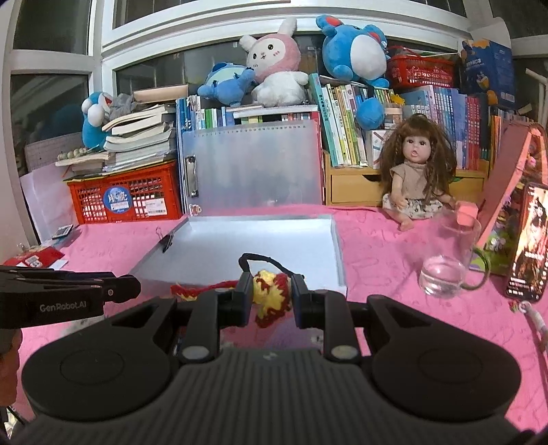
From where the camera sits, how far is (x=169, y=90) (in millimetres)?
552

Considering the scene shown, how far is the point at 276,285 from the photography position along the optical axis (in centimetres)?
12.3

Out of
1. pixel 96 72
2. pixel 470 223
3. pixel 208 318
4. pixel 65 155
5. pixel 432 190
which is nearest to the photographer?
pixel 208 318

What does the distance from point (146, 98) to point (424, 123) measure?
67.6cm

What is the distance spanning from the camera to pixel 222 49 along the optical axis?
2.344 ft

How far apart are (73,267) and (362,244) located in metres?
0.57

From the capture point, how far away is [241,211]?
1.968ft

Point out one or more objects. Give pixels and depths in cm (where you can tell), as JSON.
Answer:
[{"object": "doll", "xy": [420, 171], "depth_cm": 49.0}, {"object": "shallow white open box", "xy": [260, 246], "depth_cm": 44.3}, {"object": "black binder clip", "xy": [167, 241], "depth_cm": 43.1}, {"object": "phone", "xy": [527, 243]}, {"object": "glass mug", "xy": [449, 260]}]

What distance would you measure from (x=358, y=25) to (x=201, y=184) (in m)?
0.68

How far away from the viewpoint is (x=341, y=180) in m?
0.60

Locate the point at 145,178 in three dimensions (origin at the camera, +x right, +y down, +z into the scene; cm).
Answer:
(-32.0, -10.1, 58.9)

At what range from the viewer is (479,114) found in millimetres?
511

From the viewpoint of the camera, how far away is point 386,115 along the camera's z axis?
55.0 cm

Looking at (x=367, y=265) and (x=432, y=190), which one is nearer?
(x=367, y=265)

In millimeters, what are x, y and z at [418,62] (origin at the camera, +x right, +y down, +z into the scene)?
(406, -432, 521)

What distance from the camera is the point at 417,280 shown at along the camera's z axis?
12.26 inches

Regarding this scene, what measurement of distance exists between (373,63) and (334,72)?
119 mm

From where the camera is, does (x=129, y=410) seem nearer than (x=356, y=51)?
Yes
